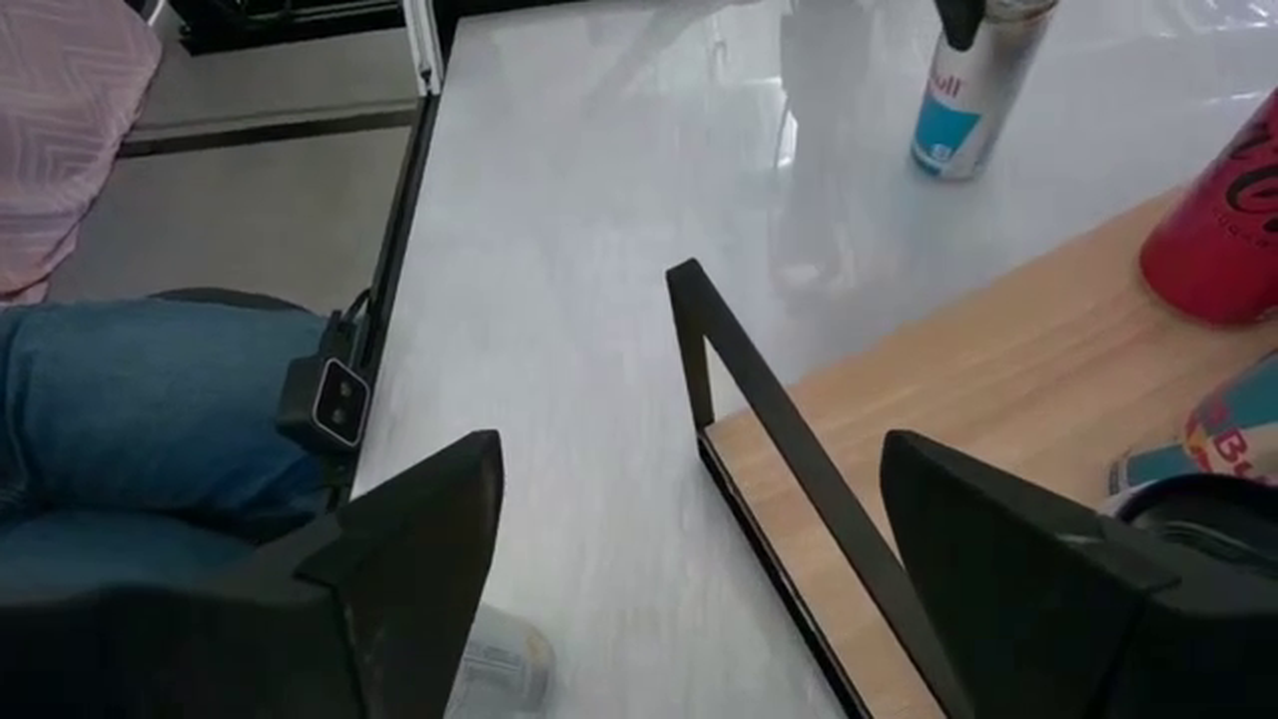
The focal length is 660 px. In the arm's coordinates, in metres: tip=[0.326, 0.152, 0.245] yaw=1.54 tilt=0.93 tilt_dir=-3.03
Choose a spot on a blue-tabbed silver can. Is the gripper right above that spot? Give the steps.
Blue-tabbed silver can: pixel (979, 72)
Spot straight below the gripper: (748, 661)
Gap right in the picture ≈ 0.158 m
Gap up in the picture ≈ 0.288 m
Picture right, in the arm's axes = (cos(yaw), sin(yaw)) = (cos(1.54), sin(1.54)) = (0.031, 1.000)
Picture up, in the arm's axes = (-sin(yaw), cos(yaw)) = (-1.000, 0.031)
Move = gap right * picture right + gap up * picture up = 0.158 * (0.031, 1.000) + 0.288 * (-1.000, 0.031) = (-0.283, 0.167) m
New position = tip + move = (0.326, 0.152) + (-0.283, 0.167) = (0.043, 0.319) m
Distance to move = sqrt((-0.283)^2 + 0.167^2) = 0.329 m
Lined up (within 0.02 m)? 0.329 >= 0.02, so no
